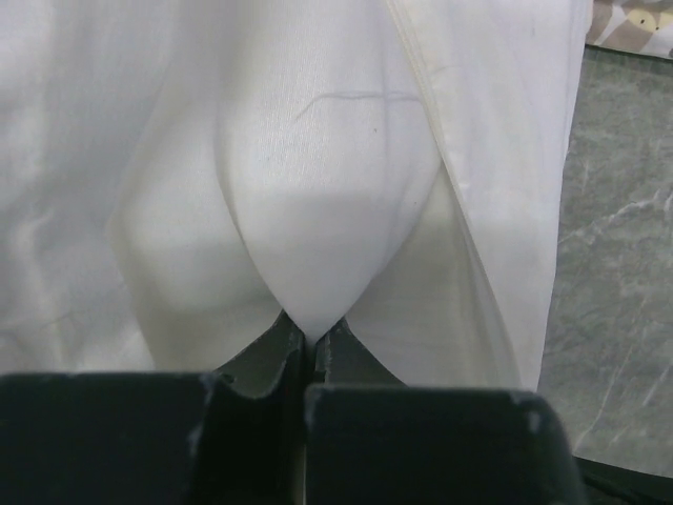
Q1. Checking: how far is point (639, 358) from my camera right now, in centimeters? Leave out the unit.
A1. 36.8

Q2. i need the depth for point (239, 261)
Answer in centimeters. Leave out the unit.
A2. 14.3

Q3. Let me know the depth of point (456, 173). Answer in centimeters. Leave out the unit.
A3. 16.1

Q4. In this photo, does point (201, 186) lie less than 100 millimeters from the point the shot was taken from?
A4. nope

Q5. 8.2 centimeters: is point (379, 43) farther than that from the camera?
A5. yep

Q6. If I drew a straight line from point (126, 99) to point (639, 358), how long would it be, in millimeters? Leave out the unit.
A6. 441

